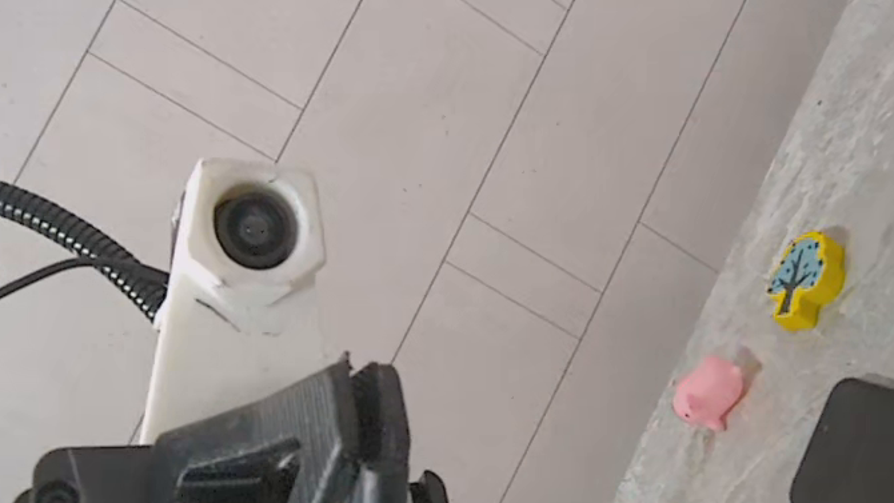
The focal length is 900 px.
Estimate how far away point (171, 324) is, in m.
0.24
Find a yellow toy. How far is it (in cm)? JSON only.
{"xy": [802, 291], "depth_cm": 52.7}
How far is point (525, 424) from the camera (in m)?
0.69
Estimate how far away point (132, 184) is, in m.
0.58
